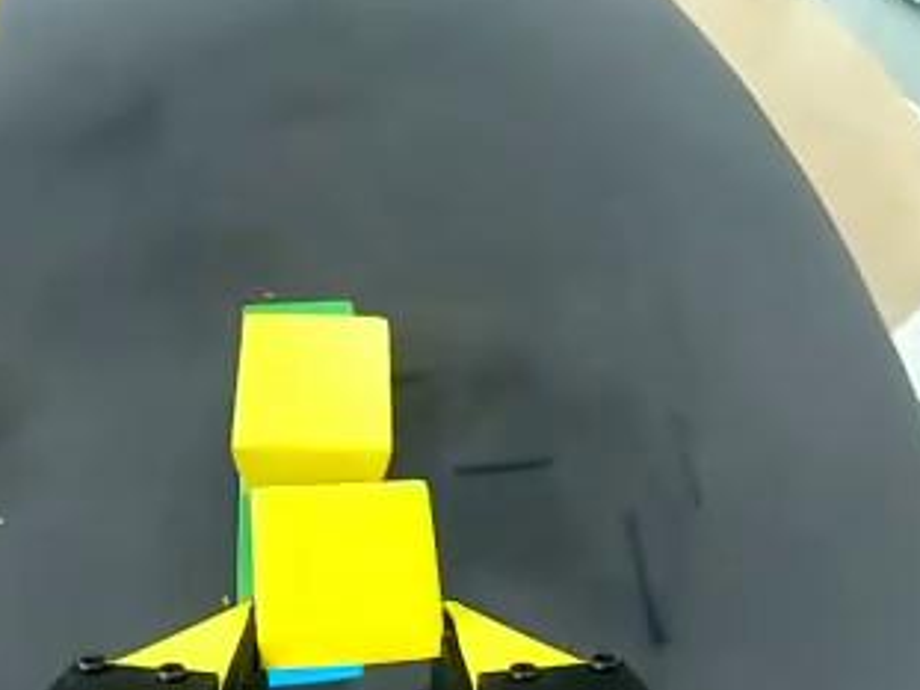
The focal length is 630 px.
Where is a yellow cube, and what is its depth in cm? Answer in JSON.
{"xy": [347, 596], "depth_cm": 9.8}
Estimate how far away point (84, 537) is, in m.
0.186
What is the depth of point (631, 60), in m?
0.346
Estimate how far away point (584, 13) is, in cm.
37.0
